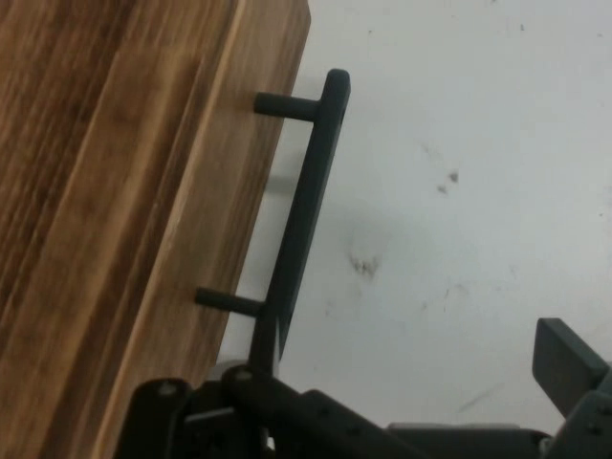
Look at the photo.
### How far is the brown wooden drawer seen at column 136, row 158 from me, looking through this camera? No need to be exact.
approx. 282 millimetres

